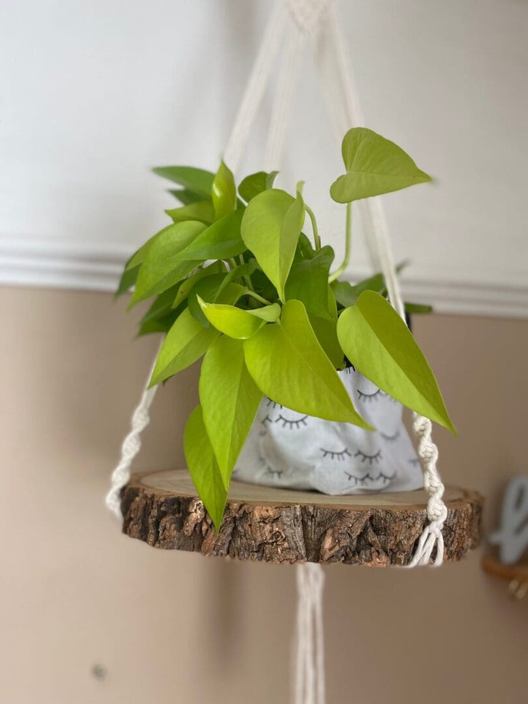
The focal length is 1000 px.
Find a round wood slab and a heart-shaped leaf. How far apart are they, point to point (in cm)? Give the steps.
Round wood slab: pixel (293, 523), depth ≈ 70.4 cm
Heart-shaped leaf: pixel (227, 401), depth ≈ 68.8 cm
Gap across the image ≈ 9.8 cm
Depth gap = 70.4 - 68.8 = 1.6 cm
Total distance = sqrt(gap across the image^2 + depth gap^2) = sqrt(9.8^2 + 1.6^2) = 9.9 cm
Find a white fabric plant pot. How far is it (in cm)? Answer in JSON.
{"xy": [332, 448], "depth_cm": 79.7}
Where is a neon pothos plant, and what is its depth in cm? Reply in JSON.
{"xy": [272, 306], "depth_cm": 69.0}
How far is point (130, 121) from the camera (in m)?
1.02
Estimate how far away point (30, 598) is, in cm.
94.9
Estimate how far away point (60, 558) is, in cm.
95.8
